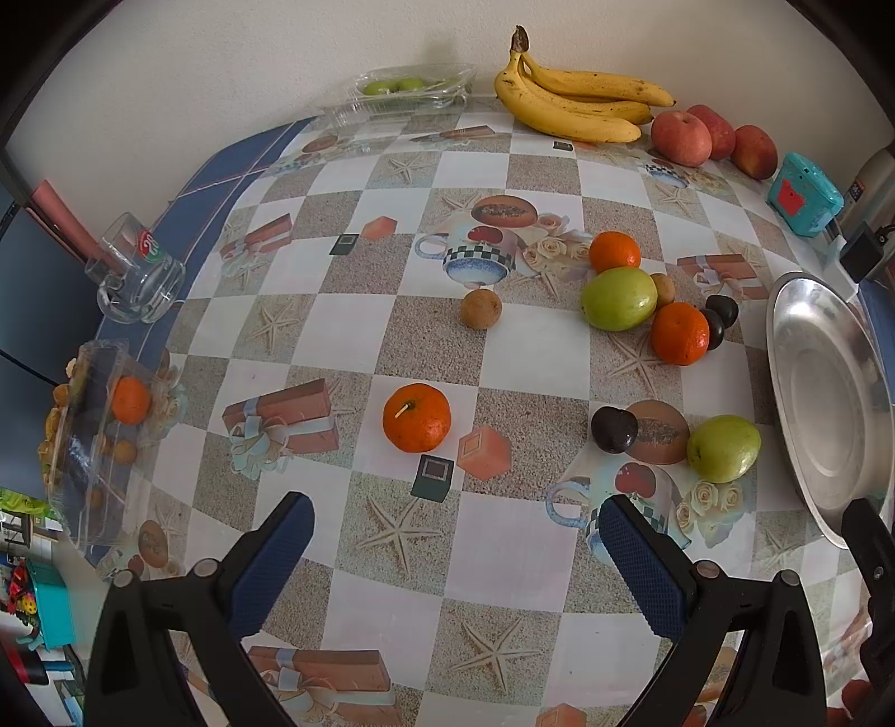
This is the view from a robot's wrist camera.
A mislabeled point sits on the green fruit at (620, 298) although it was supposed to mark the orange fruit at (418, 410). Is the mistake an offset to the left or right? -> right
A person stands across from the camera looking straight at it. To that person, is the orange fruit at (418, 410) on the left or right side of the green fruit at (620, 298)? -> right
